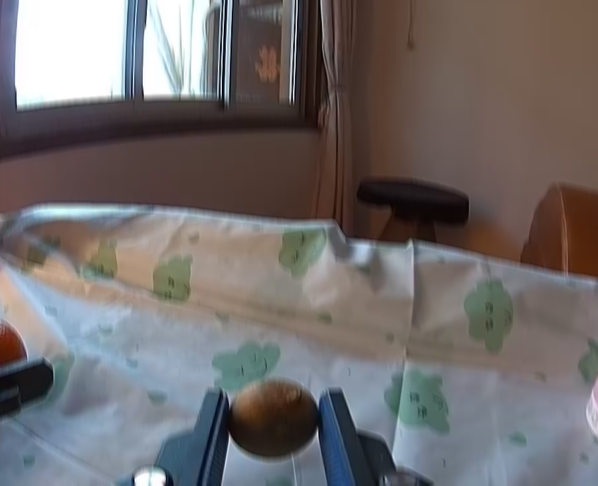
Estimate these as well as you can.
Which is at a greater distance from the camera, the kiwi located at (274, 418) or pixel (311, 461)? pixel (311, 461)
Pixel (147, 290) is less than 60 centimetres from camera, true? yes
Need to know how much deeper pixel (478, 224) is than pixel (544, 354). around 197.3 centimetres
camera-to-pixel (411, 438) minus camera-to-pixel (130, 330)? around -9.5 centimetres
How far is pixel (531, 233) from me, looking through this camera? around 172.4 centimetres
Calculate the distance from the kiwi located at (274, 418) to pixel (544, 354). around 27.7 centimetres
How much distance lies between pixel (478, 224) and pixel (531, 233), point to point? around 53.4 centimetres
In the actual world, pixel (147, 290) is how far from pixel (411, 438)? around 27.7 centimetres
